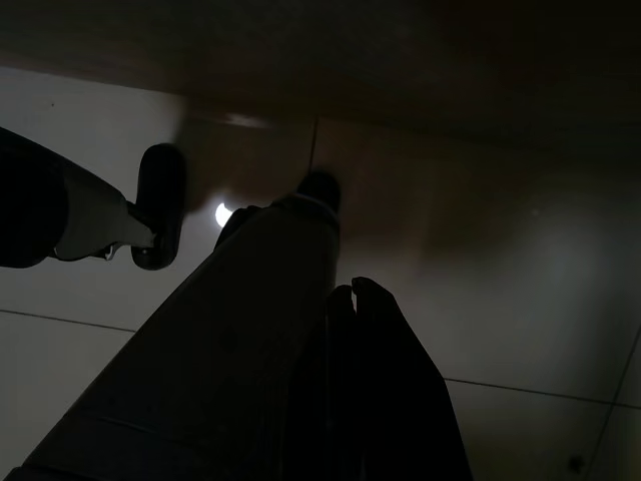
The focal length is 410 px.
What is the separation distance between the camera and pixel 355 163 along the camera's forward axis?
58.3 cm

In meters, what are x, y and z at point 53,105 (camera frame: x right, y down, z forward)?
(-0.390, -0.191, 0.591)

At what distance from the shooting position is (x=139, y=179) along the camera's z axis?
585 millimetres

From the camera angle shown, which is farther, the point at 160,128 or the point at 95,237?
the point at 160,128

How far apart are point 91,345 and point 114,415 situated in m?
0.67

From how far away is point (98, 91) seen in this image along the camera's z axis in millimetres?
583

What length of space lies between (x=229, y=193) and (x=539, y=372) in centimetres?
56.5

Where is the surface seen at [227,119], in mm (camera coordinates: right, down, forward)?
(-131, -167, 582)

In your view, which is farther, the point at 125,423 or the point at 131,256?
the point at 131,256

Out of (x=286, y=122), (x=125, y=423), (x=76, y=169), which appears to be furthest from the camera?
(x=286, y=122)

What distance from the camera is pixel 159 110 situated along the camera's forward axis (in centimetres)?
58.4

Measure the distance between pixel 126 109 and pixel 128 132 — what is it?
0.03 m

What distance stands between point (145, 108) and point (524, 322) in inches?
25.90

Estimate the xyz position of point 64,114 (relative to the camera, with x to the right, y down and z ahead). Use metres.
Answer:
(-0.374, -0.178, 0.592)

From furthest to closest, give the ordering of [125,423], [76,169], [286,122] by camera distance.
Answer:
[286,122] > [76,169] > [125,423]

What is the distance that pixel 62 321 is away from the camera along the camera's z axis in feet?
2.16

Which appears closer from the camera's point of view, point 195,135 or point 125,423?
point 125,423

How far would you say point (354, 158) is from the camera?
581 mm

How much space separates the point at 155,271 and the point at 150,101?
10.04 inches

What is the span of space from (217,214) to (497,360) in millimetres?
496

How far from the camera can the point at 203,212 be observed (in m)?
0.61

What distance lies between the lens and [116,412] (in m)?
0.10

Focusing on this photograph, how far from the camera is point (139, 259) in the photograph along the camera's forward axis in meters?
0.58
